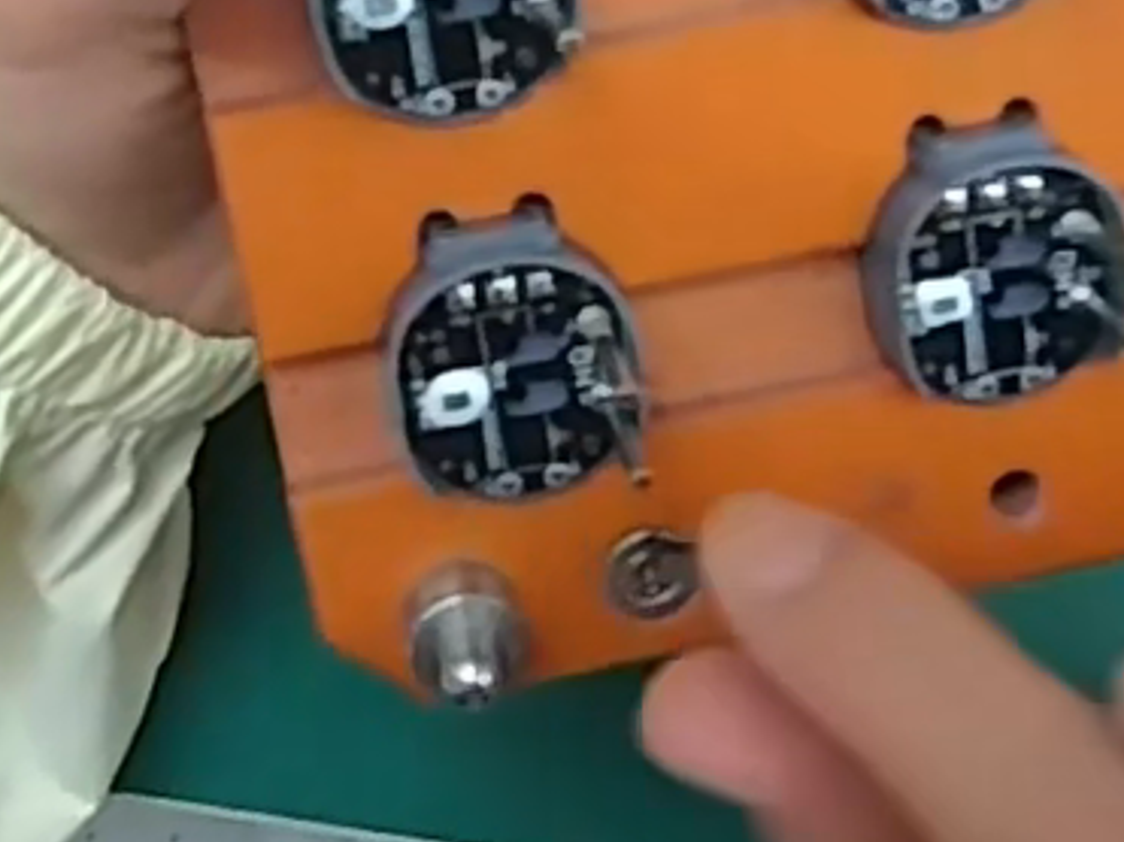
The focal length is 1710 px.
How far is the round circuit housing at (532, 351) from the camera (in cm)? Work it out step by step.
Edge pixels: (524, 198), (524, 503)
Physical size ≈ 3.1 cm
Size in the image = 503 − 198 = 305 px
Depth = focal length × physical size ÷ size in the image = 1710 × 3.1 ÷ 305 = 17.4 cm
